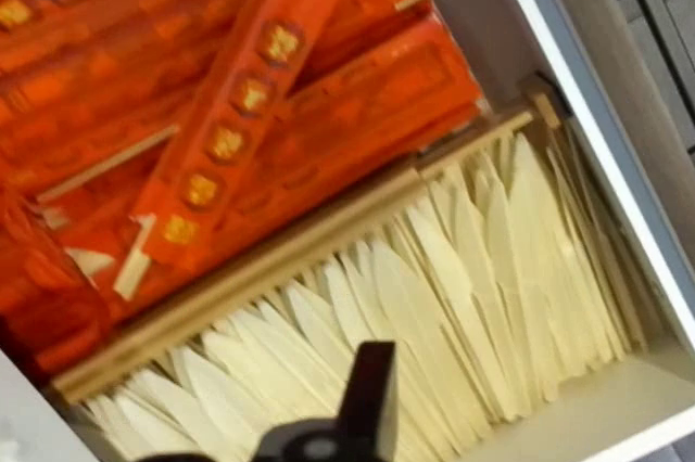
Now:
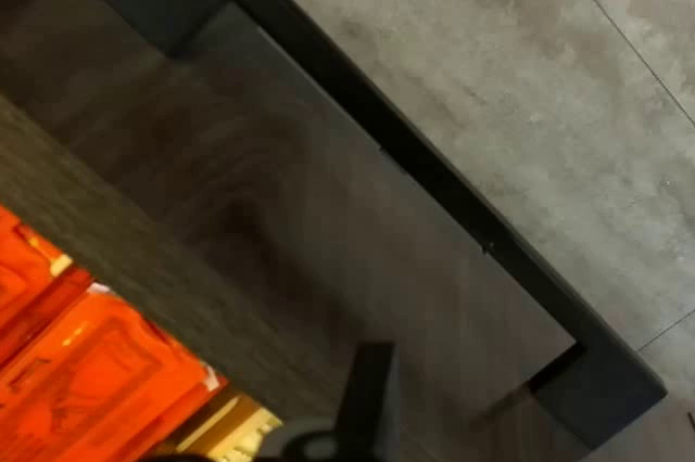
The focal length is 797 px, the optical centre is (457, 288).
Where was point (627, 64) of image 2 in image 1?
hidden
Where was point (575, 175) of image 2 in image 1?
hidden
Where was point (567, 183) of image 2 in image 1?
hidden
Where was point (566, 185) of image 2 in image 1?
hidden
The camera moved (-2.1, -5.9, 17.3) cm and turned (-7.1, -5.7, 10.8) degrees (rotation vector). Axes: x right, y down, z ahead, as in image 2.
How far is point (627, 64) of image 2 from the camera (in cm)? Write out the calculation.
Match in image 1: hidden, so can't triangulate
Depth ≈ 100.9 cm
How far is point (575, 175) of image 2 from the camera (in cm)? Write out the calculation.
Match in image 1: hidden, so can't triangulate
Depth ≈ 107.6 cm
